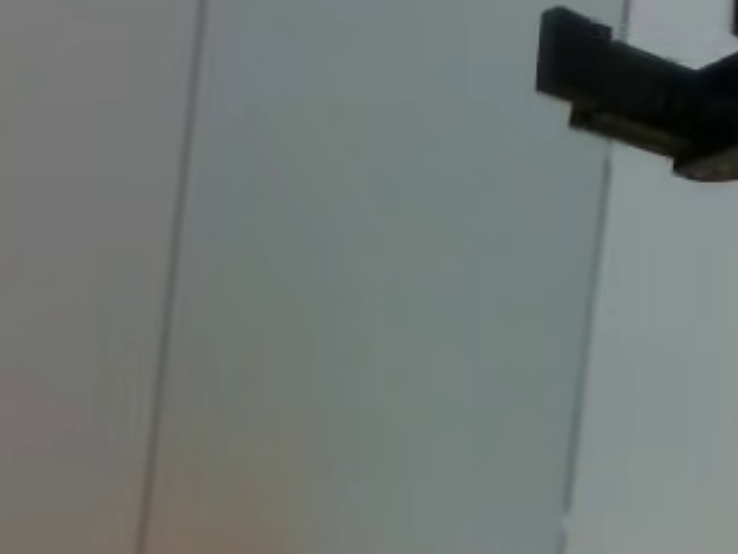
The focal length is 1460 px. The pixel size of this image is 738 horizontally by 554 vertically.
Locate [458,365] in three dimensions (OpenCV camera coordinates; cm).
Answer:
(5.1, 5.0, 82.6)

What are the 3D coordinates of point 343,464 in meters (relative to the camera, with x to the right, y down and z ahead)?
(-0.013, 0.095, 0.738)

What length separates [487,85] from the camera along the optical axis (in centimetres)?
83.0

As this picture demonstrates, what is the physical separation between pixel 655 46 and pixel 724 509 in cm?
30.2

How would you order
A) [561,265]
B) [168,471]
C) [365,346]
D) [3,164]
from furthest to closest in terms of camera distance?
1. [561,265]
2. [365,346]
3. [168,471]
4. [3,164]

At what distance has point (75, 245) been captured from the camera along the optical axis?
0.58 meters

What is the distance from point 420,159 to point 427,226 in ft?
0.12

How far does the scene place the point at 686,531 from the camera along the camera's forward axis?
35.84 inches

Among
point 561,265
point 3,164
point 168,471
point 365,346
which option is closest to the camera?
point 3,164

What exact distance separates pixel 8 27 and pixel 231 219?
145 millimetres

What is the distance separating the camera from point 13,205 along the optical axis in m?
0.55

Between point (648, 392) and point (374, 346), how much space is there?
25.5 centimetres

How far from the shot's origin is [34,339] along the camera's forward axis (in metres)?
0.56

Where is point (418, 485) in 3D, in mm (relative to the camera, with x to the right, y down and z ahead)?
(27, 115, 799)

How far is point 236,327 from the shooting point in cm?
66.1

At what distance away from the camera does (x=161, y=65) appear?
613 mm

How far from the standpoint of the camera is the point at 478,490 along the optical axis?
0.86 metres

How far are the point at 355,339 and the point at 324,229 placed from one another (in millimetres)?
63

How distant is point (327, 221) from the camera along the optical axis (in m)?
0.71

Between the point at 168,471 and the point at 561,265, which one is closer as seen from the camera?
the point at 168,471

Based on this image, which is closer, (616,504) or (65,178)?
(65,178)

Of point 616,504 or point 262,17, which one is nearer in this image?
point 262,17

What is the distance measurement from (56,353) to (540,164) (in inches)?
15.74
